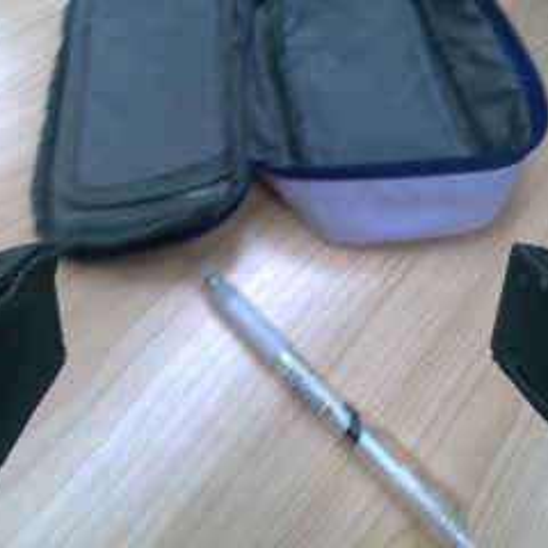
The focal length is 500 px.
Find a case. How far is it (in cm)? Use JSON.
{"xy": [368, 101], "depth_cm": 27.3}
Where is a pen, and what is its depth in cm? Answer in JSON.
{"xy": [416, 489], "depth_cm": 17.3}
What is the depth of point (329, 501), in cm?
17.5
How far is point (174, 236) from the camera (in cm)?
20.8
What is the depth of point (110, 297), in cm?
21.4
